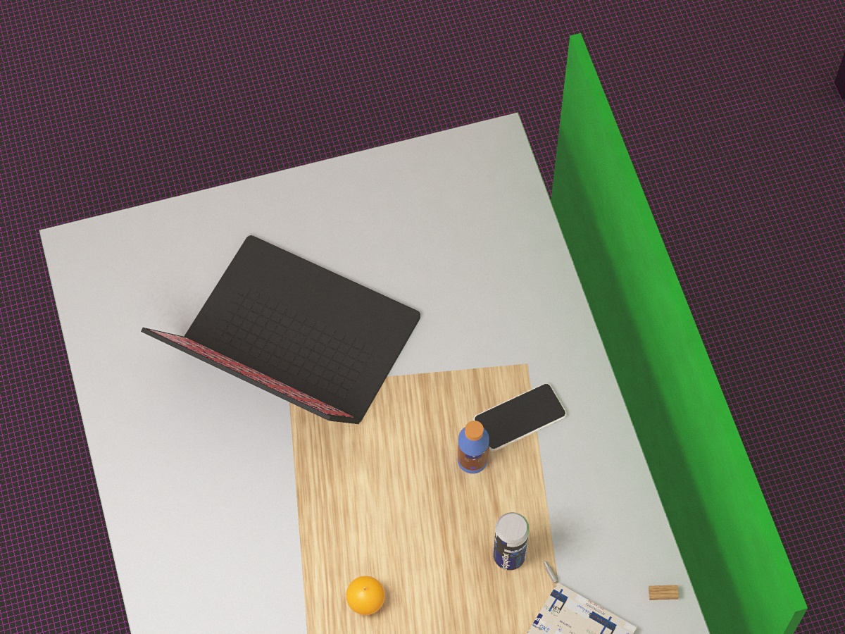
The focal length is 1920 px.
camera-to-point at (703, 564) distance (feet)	11
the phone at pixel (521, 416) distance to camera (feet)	11
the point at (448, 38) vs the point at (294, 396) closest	point at (294, 396)
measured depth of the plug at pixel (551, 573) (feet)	10
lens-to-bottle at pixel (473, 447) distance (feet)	10
